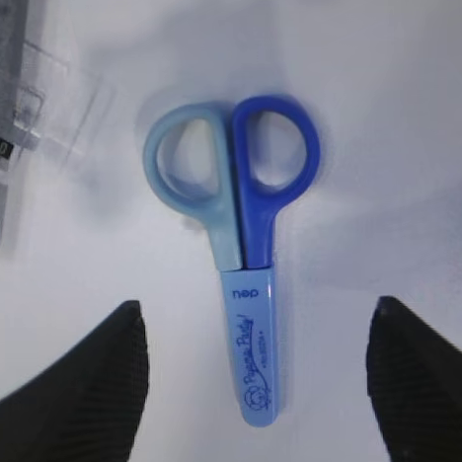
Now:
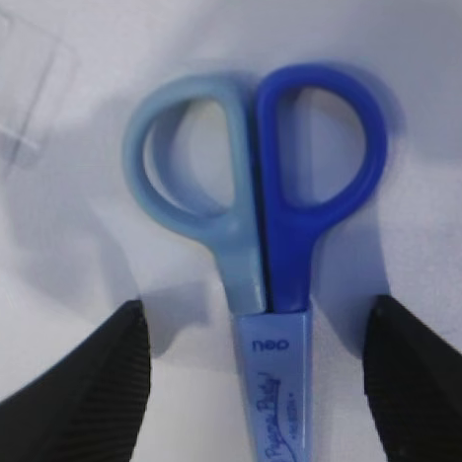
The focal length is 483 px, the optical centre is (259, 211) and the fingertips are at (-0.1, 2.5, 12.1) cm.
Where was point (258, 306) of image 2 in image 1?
[236, 264]
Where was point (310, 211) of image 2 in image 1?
[271, 195]
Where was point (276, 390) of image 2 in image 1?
[250, 329]
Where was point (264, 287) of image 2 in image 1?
[240, 251]
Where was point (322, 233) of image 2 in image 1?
[280, 210]
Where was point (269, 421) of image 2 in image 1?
[246, 353]
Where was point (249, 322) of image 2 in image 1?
[230, 277]
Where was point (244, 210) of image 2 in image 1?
[225, 196]
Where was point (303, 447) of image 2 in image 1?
[272, 375]
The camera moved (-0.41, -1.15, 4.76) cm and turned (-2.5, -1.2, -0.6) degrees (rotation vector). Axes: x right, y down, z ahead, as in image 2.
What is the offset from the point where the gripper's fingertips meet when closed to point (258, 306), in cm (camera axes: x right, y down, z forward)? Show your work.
Same point in image 1: (236, 264)
Lens distortion: small
Corrected for the turn = (236, 264) rotated by (2.5, 1.2, 0.6) degrees = (246, 243)
Disparity in y = 243 − 306 = -63 px
Pixels from centre = 243 − 211 = 32 px
Depth = (focal length × move down − pixels from centre × move ahead) ÷ disparity = (483 × (-1.15) − 32 × 4.76) ÷ (-63) = (-555.45 − 152.32) ÷ (-63) = -707.77 ÷ (-63) = 11.2 cm
Right of the camera = (x − centre x) × depth ÷ focal length = (258 − 259) × 11.2 ÷ 483 = 0.0 cm
Down from the camera = (y − centre y) × depth ÷ focal length = (306 − 211) × 11.2 ÷ 483 = 2.2 cm
Offset = (right, down, depth) − fingertips = (0.0, 2.2, 11.2) − (-0.1, 2.5, 12.1) = (0.1, -0.3, -0.9) cm
Between the fingers? yes
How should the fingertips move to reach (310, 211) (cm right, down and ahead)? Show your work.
Same point in image 1: (271, 195)
Lens distortion: small
Corrected for the turn = (271, 195) rotated by (2.5, 1.2, 0.6) degrees = (281, 174)
Disparity in y = 174 − 211 = -37 px
Pixels from centre = 174 − 211 = -37 px
Depth = (focal length × move down − pixels from centre × move ahead) ÷ disparity = (483 × (-1.15) − (-37) × 4.76) ÷ (-37) = (-555.45 − (-176.12)) ÷ (-37) = -379.33 ÷ (-37) = 10.3 cm
Right of the camera = (x − centre x) × depth ÷ focal length = (310 − 259) × 10.3 ÷ 483 = 1.1 cm
Down from the camera = (y − centre y) × depth ÷ focal length = (211 − 211) × 10.3 ÷ 483 = 0.0 cm
Offset = (right, down, depth) − fingertips = (1.1, 0.0, 10.3) − (-0.1, 2.5, 12.1) = (1.2, -2.5, -1.8) cm
Between the fingers? no
